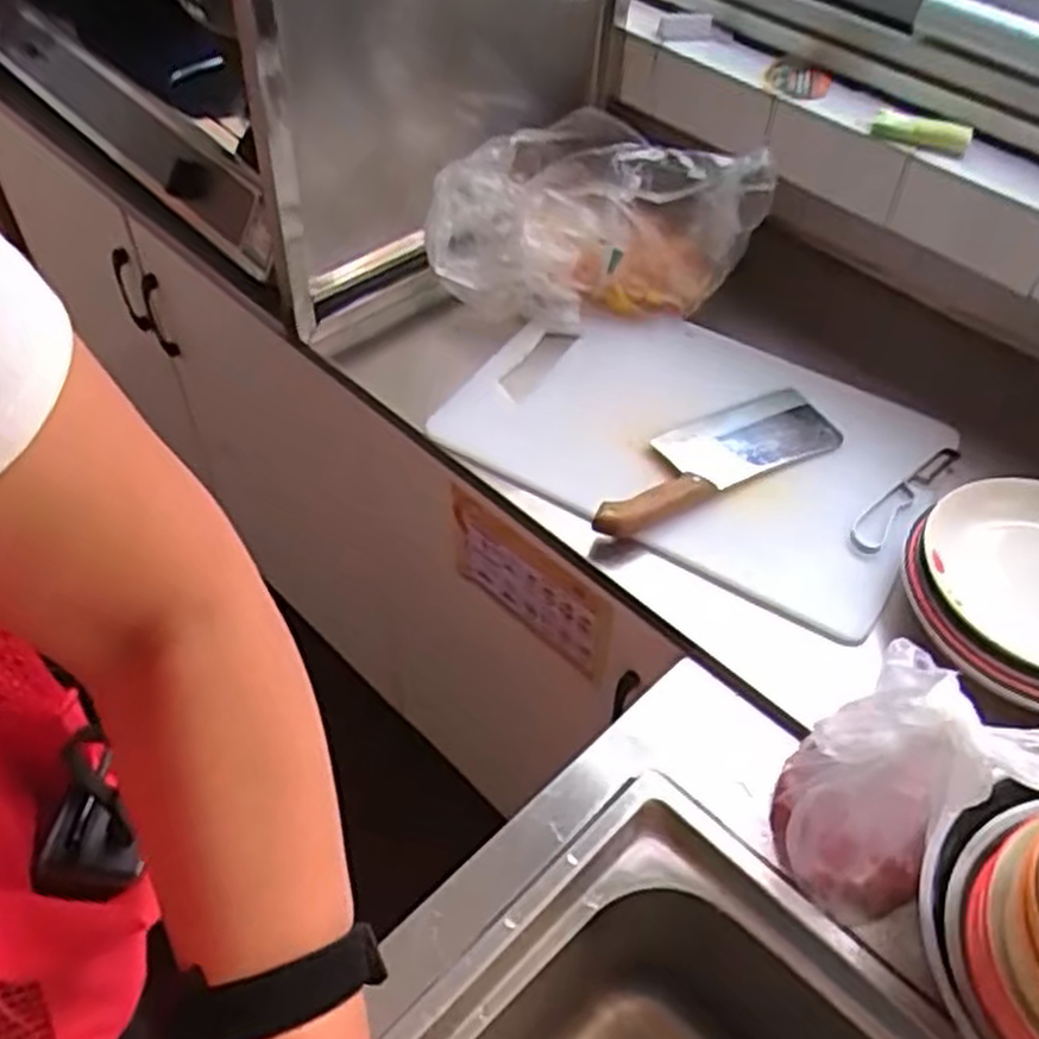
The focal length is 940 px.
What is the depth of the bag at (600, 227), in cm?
95.2
